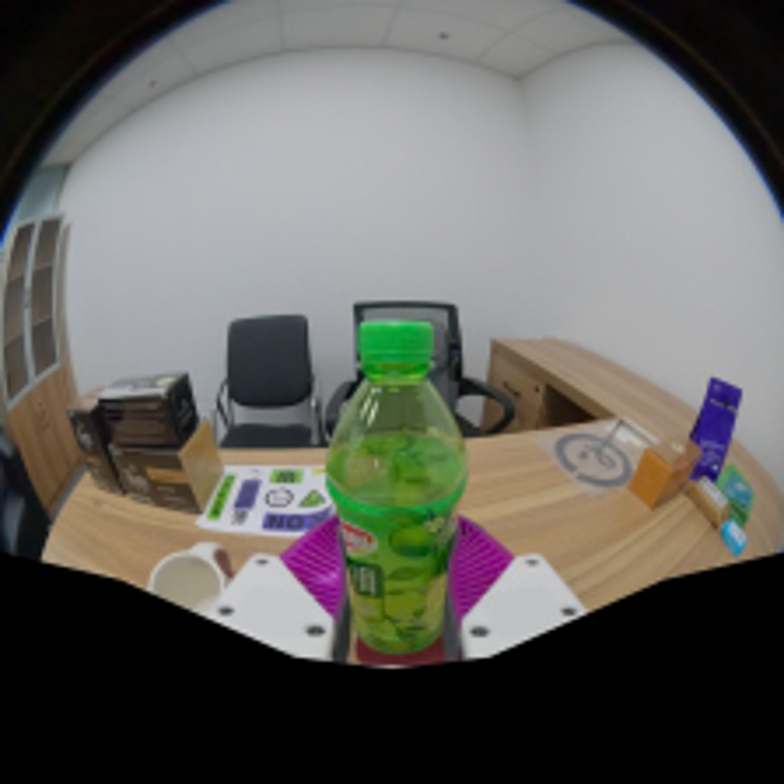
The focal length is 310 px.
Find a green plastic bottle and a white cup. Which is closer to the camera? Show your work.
Green plastic bottle: at (397, 491), depth ≈ 9.1 cm
White cup: at (183, 579), depth ≈ 17.0 cm
Compare the depths: 9.1 < 17.0
Closer: green plastic bottle
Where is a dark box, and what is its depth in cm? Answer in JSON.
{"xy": [141, 428], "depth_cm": 26.4}
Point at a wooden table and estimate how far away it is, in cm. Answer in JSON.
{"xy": [561, 526], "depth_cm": 30.9}
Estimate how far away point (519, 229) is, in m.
1.450
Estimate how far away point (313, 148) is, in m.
1.125
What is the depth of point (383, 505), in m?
0.092
